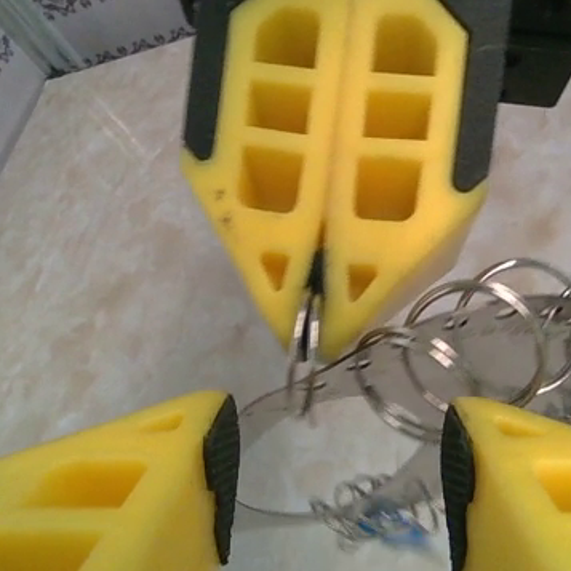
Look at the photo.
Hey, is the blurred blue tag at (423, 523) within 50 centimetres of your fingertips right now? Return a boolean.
true
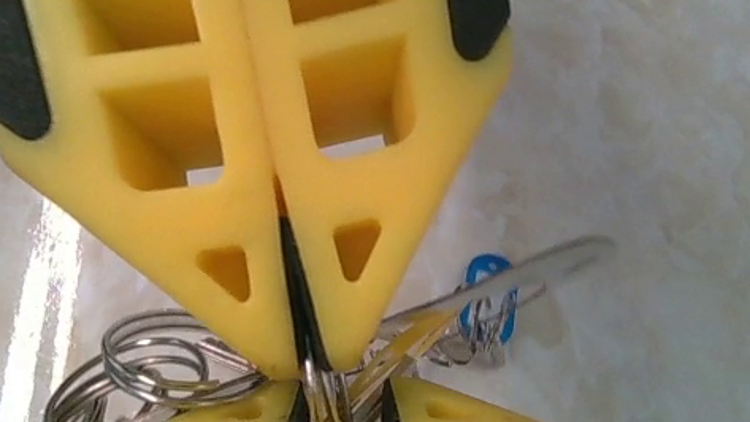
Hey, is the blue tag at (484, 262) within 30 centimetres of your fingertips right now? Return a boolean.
true
